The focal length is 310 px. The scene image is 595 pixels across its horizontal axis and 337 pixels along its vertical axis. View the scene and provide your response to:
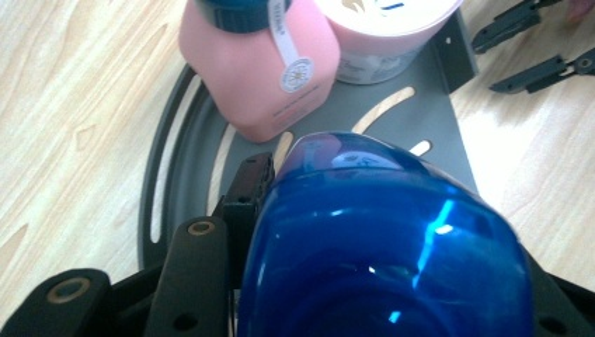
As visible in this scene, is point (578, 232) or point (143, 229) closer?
point (143, 229)

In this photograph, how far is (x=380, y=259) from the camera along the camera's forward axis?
6.0 cm

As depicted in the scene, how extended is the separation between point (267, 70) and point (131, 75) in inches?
6.00

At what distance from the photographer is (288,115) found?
176 millimetres

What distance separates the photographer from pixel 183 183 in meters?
0.215

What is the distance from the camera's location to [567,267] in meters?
0.209

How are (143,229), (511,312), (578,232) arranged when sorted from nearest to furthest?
(511,312) < (143,229) < (578,232)

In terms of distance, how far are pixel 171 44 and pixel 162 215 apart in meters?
0.127

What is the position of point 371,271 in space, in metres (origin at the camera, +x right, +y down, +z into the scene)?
(0.014, 0.020, 0.060)

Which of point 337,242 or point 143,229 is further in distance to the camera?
point 143,229

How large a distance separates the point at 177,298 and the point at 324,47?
4.70 inches

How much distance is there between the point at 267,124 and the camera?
0.165m

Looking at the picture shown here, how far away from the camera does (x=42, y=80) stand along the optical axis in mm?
225

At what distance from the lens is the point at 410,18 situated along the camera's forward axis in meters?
0.151

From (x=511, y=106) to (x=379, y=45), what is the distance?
13.0 centimetres

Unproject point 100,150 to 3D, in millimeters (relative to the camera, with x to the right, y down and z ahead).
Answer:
(-143, -13, 220)

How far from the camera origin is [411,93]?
0.724 feet

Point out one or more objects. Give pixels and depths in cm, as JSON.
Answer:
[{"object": "pink bottle", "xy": [258, 77], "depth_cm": 12.6}, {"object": "dark grey slotted plate", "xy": [174, 184], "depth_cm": 21.3}, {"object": "pink tub", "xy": [385, 34], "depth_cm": 15.0}]
